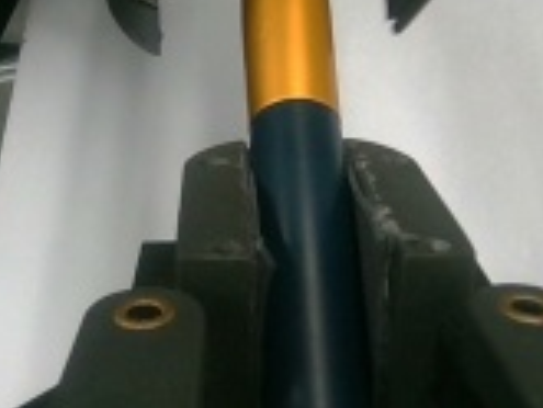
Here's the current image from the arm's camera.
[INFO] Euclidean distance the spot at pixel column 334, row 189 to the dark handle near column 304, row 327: 1.8 cm.
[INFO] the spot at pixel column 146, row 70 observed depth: 29.3 cm.
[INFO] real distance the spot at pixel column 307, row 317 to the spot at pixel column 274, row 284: 0.6 cm.
